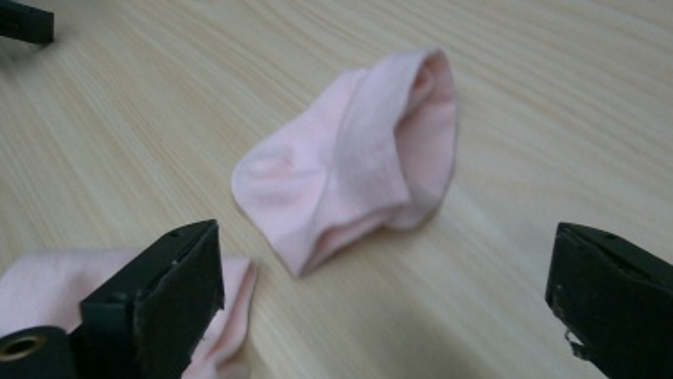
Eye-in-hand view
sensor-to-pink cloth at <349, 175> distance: 15 centimetres
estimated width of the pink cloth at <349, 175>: 11 centimetres
